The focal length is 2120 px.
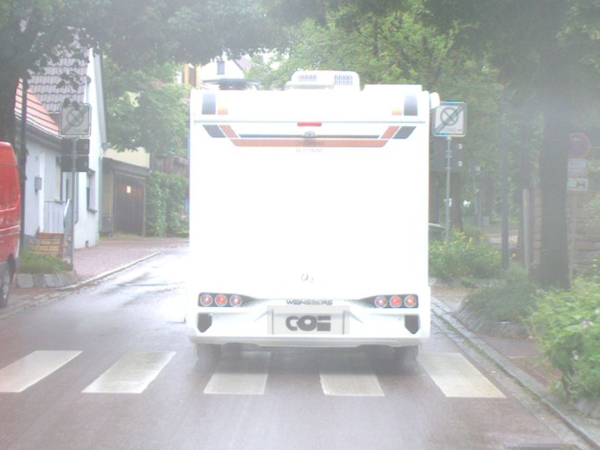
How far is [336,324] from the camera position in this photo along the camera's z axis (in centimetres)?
1889

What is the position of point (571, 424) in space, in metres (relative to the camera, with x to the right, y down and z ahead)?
(1.99, 1.46, 15.54)

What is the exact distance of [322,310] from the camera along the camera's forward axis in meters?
18.9

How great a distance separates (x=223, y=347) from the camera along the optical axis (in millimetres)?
18997

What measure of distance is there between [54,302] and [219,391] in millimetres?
13742

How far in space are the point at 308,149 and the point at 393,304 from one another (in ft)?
5.16

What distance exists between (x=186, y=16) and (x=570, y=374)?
71.7ft

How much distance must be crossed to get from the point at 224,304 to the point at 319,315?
0.86 meters

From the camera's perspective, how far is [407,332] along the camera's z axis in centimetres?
1891

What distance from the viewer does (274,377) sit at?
18976 mm

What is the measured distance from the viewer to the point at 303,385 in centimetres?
1893

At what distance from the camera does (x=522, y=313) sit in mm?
25379

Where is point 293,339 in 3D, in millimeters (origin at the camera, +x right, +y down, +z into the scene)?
(-59, 1013, 18888)

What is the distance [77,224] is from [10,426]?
4082cm

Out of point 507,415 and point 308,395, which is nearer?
point 507,415

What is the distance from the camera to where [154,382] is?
1850cm

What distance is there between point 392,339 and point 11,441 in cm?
574

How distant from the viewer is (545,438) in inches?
579

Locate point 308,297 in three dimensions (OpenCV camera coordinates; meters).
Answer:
(0.08, 0.64, 18.90)
